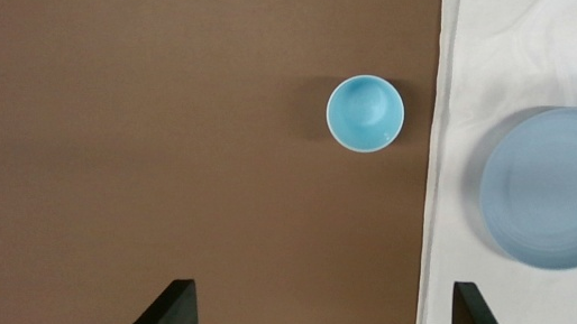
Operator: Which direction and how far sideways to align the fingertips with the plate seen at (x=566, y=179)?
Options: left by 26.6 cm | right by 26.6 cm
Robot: right by 26.6 cm
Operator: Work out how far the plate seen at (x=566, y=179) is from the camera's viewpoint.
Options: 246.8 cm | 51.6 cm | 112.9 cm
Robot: 51.6 cm
